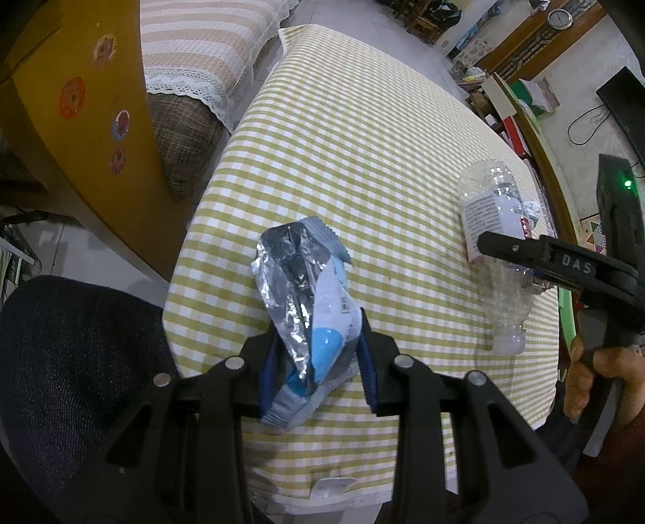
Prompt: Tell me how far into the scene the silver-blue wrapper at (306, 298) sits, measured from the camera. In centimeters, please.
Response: 8.6 cm

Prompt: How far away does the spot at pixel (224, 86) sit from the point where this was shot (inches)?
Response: 10.9 in

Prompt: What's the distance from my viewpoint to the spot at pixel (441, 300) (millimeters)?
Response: 174 mm

